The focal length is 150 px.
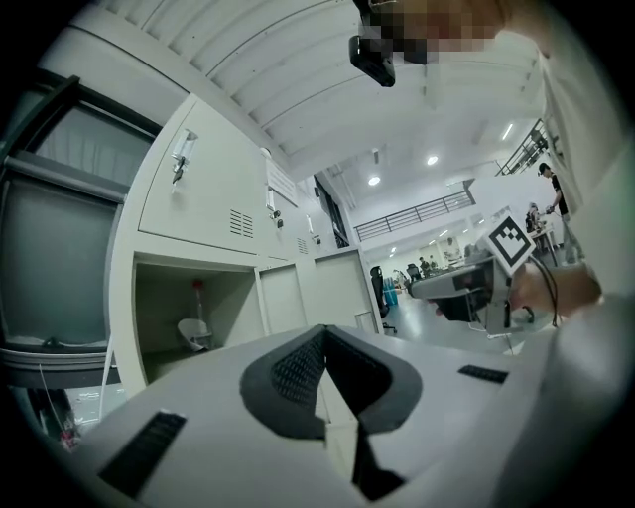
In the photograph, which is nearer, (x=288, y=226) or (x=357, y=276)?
(x=357, y=276)

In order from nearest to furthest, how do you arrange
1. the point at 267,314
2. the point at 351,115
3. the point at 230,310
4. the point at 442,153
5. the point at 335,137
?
the point at 267,314, the point at 230,310, the point at 351,115, the point at 335,137, the point at 442,153

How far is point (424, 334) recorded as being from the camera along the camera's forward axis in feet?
5.66

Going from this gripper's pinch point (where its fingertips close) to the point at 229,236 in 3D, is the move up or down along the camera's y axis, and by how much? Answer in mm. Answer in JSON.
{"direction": "up", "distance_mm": 91}

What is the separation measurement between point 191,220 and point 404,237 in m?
6.53

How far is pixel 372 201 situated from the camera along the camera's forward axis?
6.21 meters

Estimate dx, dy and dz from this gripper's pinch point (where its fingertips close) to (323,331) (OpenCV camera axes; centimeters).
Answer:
(-0.5, 0.3, -0.8)

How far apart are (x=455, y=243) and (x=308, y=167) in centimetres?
630.5

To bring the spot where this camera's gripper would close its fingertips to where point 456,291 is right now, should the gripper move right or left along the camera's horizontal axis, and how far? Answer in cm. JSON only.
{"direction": "right", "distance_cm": 17.1}

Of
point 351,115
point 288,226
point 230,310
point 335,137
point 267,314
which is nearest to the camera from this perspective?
point 267,314

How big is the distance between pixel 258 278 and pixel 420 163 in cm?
676.4

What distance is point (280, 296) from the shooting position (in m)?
0.34

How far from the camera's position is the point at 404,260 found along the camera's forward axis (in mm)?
5553

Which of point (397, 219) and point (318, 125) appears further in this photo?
point (397, 219)

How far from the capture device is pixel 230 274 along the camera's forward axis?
0.41 meters

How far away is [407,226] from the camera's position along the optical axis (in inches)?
220.53

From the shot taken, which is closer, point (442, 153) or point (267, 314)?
point (267, 314)

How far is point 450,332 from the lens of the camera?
147.5 cm

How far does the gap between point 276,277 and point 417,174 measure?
7149 mm

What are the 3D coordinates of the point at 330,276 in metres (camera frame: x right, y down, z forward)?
(0.026, 0.050, 0.335)

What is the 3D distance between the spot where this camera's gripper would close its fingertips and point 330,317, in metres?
0.22

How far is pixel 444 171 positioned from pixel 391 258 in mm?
4580

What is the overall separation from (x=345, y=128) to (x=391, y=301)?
14.270ft

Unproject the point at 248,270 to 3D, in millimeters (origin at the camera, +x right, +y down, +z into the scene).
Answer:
(-170, 39, 339)

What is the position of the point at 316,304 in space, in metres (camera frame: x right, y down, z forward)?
(-0.007, 0.111, 0.323)

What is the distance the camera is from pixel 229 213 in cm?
30.7

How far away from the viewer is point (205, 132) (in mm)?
267
